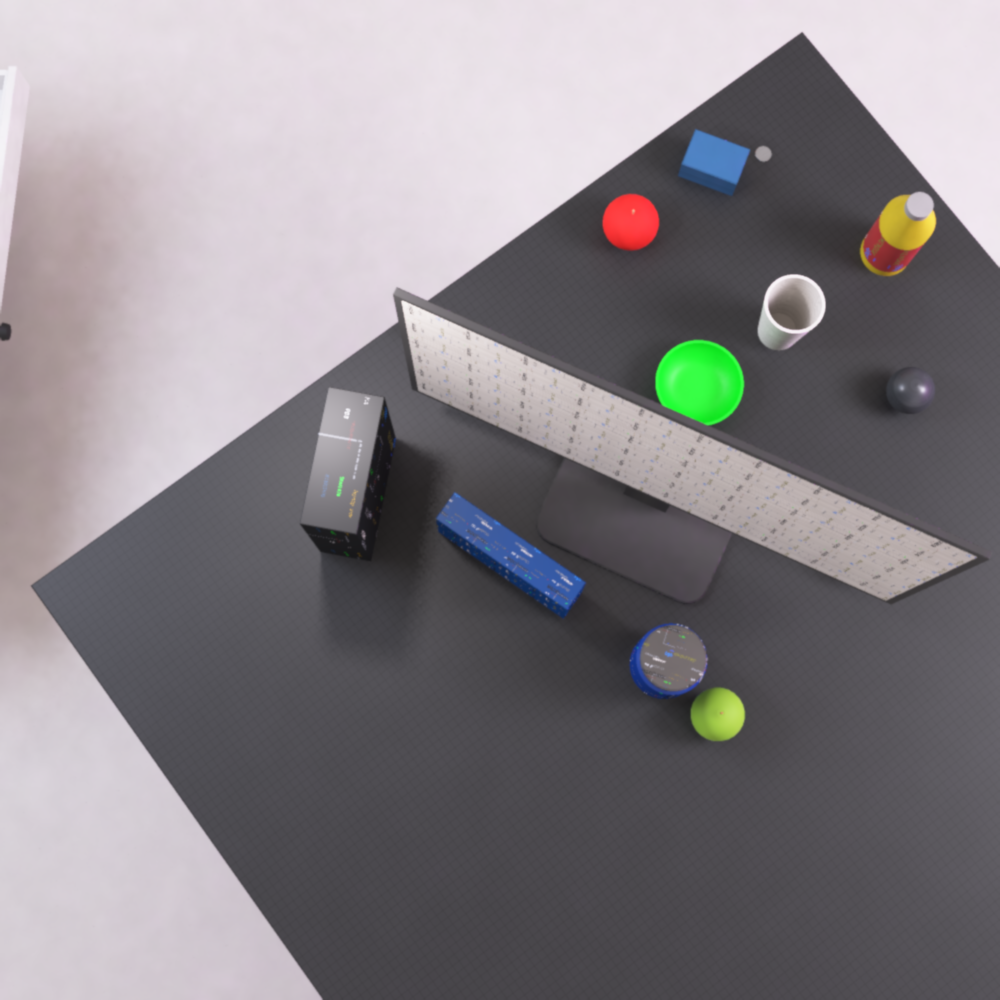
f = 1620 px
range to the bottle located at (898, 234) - 1.9 meters
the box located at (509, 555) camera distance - 1.8 meters
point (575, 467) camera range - 1.9 meters
